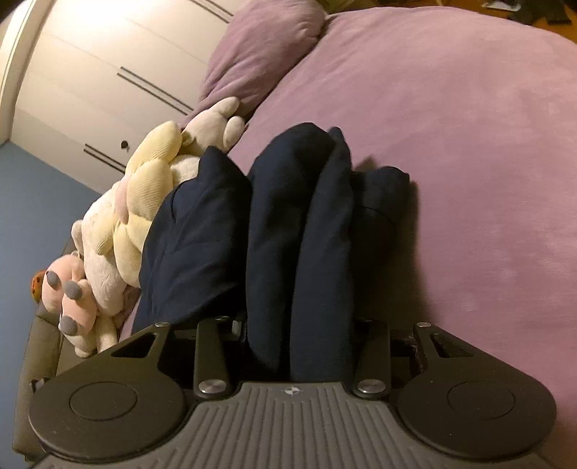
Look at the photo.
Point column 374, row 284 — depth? roughly 17.3 cm
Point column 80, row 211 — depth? roughly 197.2 cm
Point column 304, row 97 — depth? roughly 42.9 cm
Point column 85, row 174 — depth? roughly 197.5 cm
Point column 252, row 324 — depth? roughly 9.4 cm
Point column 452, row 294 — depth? roughly 12.8 cm
